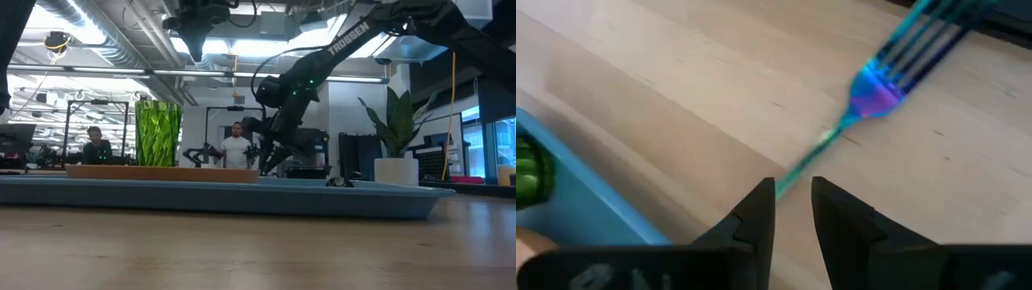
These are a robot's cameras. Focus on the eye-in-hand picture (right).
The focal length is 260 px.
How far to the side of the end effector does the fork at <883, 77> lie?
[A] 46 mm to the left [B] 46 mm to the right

[B]

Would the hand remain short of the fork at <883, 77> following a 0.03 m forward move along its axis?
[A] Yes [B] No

[A]

